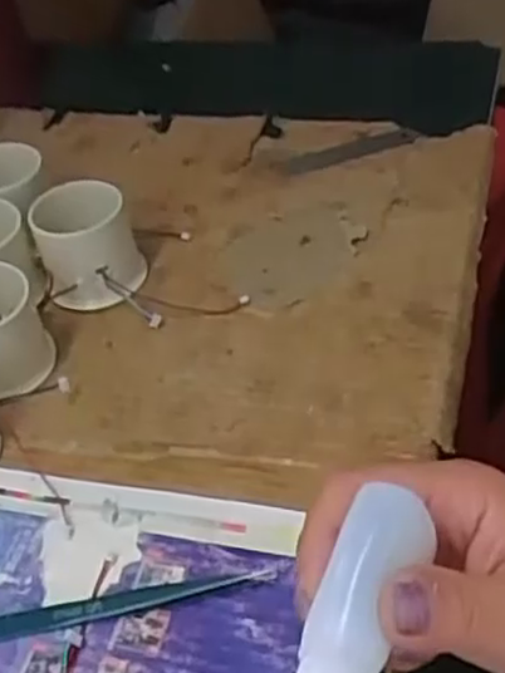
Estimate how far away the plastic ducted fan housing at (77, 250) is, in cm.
47.8
